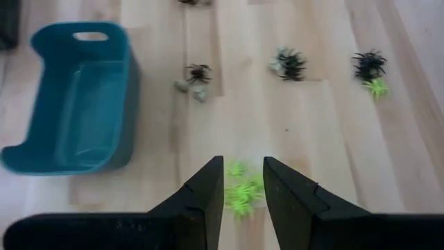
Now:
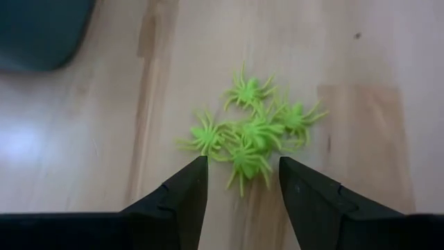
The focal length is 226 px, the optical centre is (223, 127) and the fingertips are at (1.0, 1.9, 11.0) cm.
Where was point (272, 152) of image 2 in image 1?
[252, 201]
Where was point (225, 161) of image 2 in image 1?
[230, 208]
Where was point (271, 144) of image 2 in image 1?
[251, 197]
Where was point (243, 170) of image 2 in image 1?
[239, 211]
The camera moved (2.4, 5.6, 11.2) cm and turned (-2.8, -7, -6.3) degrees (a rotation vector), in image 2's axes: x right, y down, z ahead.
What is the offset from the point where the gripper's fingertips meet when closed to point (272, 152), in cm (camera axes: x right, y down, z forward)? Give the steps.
Match in image 1: (252, 201)
Lens distortion: small
Without the rotation = (252, 201) rotated by (2.8, 7, 6.3) degrees = (272, 195)
Parallax in y = 195 - 152 = 43 px
Pixels from centre = 195 - 127 = 68 px
Depth = (focal length * move down - pixels from centre * move ahead) / parallax = (226 * 5.6 - 68 * 11.2) / 43 = (1265.6 - 761.6) / 43 = 504 / 43 = 11.7 cm
Right of the camera = (x - centre x) * depth / focal length = (272 - 223) * 11.7 / 226 = 2.5 cm
Down from the camera = (y - centre y) * depth / focal length = (152 - 127) * 11.7 / 226 = 1.3 cm
From the fingertips = (right, down, depth) - fingertips = (2.5, 1.3, 11.7) - (1.0, 1.9, 11.0) = (1.5, -0.6, 0.7) cm
Would the fingertips close on that exact spot? maybe
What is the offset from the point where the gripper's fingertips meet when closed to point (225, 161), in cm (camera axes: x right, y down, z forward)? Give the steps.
Match in image 1: (230, 208)
Lens distortion: small
Without the rotation = (230, 208) rotated by (2.8, 7, 6.3) degrees = (249, 198)
Parallax in y = 198 - 161 = 37 px
Pixels from centre = 198 - 127 = 71 px
Depth = (focal length * move down - pixels from centre * move ahead) / parallax = (226 * 5.6 - 71 * 11.2) / 37 = (1265.6 - 795.2) / 37 = 470.4 / 37 = 12.7 cm
Right of the camera = (x - centre x) * depth / focal length = (225 - 223) * 12.7 / 226 = 0.1 cm
Down from the camera = (y - centre y) * depth / focal length = (161 - 127) * 12.7 / 226 = 1.9 cm
From the fingertips = (right, down, depth) - fingertips = (0.1, 1.9, 12.7) - (1.0, 1.9, 11.0) = (-0.9, 0.0, 1.7) cm
Would the fingertips close on that exact spot? no
